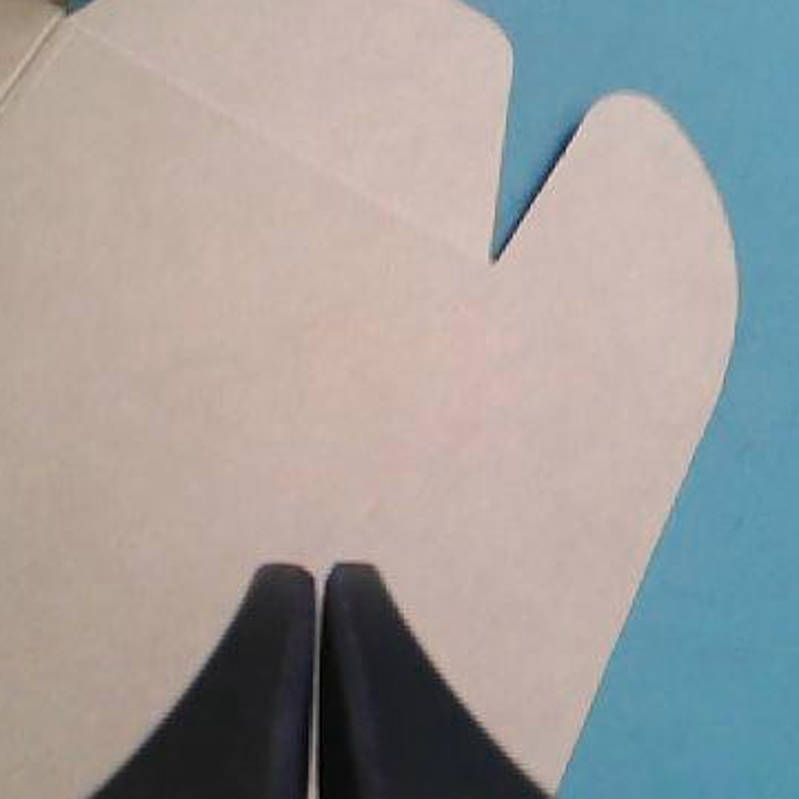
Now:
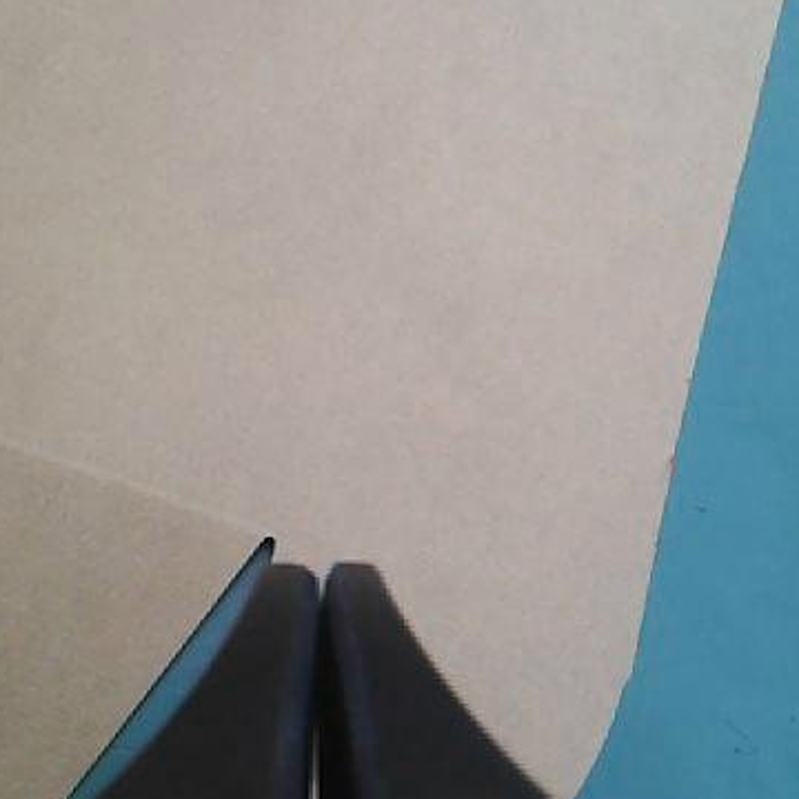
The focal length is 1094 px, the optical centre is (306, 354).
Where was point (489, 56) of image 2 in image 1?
[407, 503]
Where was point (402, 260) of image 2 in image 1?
hidden
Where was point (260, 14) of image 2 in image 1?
[202, 433]
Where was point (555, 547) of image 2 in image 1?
out of view
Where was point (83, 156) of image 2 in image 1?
[8, 572]
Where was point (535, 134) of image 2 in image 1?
[435, 591]
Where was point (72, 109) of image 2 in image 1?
[6, 519]
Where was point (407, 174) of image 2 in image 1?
hidden
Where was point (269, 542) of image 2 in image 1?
out of view
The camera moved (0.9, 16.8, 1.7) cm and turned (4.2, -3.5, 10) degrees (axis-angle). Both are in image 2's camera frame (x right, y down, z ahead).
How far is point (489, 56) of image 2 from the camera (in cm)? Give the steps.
Same point in image 1: (407, 503)
Lens distortion: small
With the camera's turn undone = (407, 503) rotated by (-4.2, 3.5, -10) degrees = (508, 561)
Parallax in y = 561 − 56 = 505 px
Pixels from centre = 561 − 354 = 207 px
Depth = (focal length × move down − pixels from centre × move ahead) / parallax = (1094 × 16.8 − 207 × 1.7) / 505 = (18379.2 − 351.9) / 505 = 18027.3 / 505 = 35.7 cm
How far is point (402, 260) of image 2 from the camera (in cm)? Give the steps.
Same point in image 1: hidden, so can't triangulate
Estimated depth ≈ 32.8 cm
